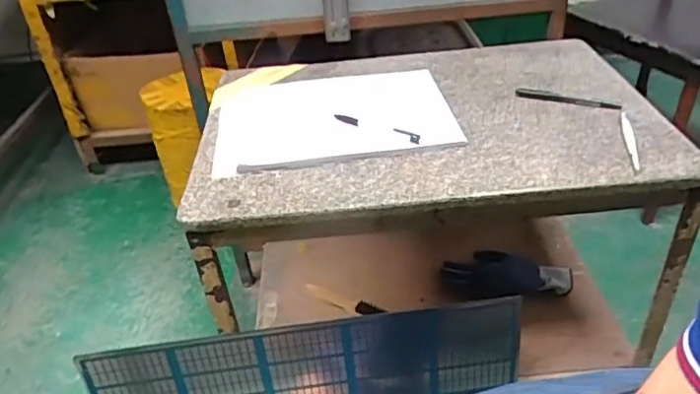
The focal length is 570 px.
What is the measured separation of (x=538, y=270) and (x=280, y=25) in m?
0.626

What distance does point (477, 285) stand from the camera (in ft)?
3.377

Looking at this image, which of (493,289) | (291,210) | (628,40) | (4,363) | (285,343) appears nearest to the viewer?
(291,210)

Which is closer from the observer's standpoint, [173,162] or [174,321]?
[174,321]

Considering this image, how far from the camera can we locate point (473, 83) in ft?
2.832

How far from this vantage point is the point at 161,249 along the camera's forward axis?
140.6 centimetres

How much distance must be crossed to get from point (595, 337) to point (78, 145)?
4.700 ft

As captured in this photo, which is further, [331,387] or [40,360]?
[40,360]

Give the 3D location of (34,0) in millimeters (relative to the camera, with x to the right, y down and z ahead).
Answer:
(-749, -467, 1351)

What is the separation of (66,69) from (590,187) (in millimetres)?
1363

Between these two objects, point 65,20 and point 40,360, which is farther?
point 65,20

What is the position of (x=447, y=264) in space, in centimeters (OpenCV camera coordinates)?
(18.1, 12.6, 106.3)

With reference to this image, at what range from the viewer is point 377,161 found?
0.702 meters

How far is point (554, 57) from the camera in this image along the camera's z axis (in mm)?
935

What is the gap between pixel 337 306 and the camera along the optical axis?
3.328 ft

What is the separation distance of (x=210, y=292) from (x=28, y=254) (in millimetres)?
953

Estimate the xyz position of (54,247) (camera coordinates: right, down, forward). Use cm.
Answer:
(-74.2, 12.8, 143.0)

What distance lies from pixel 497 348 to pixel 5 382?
92.5 centimetres

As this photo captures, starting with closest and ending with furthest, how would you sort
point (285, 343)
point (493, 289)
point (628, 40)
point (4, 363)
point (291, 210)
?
point (291, 210), point (285, 343), point (493, 289), point (4, 363), point (628, 40)

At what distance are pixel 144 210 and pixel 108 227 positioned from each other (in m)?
0.098

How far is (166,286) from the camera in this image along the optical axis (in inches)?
51.44

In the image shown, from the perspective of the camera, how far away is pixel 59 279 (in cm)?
133.9

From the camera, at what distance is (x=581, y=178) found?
652 millimetres
